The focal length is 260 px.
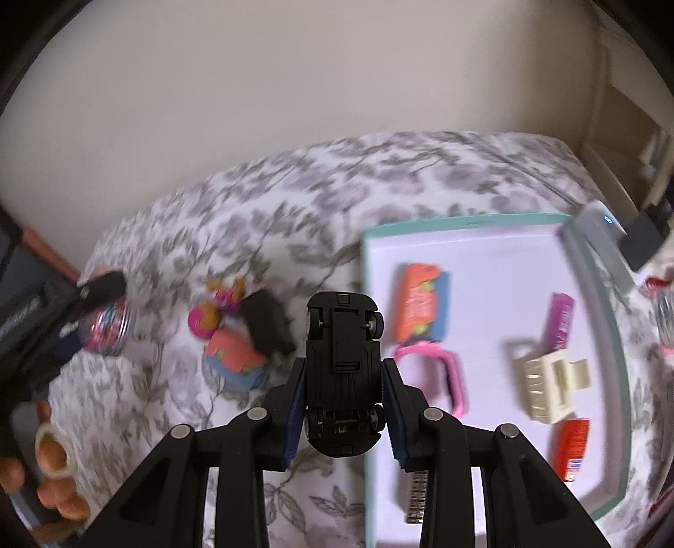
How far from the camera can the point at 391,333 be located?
0.21m

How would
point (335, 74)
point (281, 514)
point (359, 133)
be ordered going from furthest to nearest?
point (359, 133) → point (335, 74) → point (281, 514)

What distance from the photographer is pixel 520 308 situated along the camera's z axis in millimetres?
189

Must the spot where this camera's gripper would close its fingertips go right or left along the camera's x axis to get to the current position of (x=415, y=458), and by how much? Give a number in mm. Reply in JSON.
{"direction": "right", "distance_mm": 20}

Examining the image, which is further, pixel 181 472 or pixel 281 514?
pixel 281 514

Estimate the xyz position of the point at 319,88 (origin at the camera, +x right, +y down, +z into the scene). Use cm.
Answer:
(-3.5, -32.2, 30.5)

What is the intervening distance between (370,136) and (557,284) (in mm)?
338

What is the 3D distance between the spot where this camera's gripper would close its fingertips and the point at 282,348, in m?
0.10

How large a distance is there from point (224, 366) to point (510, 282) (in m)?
0.28

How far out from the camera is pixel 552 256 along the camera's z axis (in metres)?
0.20

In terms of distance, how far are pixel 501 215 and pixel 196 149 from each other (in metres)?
0.53

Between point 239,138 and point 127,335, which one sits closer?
point 127,335

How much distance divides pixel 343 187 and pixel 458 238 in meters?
0.16

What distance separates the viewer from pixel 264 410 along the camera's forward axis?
0.255 ft

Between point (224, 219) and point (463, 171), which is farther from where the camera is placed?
point (224, 219)

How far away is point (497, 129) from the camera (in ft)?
1.02

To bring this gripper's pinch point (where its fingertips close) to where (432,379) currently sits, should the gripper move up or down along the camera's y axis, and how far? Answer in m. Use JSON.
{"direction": "down", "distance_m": 0.027}

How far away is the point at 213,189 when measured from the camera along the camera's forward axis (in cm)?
40.5

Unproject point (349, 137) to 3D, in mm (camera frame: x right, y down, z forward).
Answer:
(12, -263, 369)

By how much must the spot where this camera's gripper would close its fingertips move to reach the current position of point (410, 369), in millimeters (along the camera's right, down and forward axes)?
(53, 20, 65)

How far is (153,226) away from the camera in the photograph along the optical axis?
42.9 cm

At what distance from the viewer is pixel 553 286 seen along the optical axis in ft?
0.61

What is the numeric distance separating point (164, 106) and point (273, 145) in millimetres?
253

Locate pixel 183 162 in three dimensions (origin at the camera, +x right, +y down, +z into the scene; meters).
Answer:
(-0.338, -0.287, 0.421)

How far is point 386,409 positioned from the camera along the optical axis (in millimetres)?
96

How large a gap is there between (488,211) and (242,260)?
0.959 feet

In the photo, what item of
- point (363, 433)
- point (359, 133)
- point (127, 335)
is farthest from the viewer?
point (359, 133)
